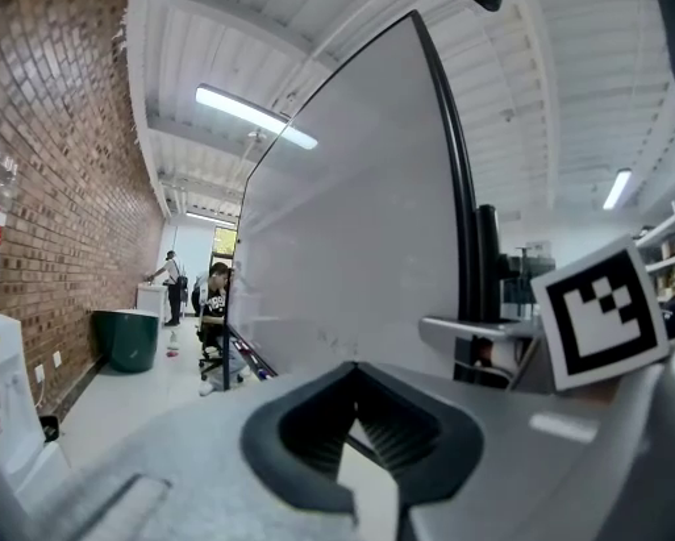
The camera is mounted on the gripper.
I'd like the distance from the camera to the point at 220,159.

2.26 m

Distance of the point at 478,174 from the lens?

2.12 m

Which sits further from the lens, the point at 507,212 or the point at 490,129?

the point at 507,212

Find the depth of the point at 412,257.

0.19 m

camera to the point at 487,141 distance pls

1.54 m

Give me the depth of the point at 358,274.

0.24 m

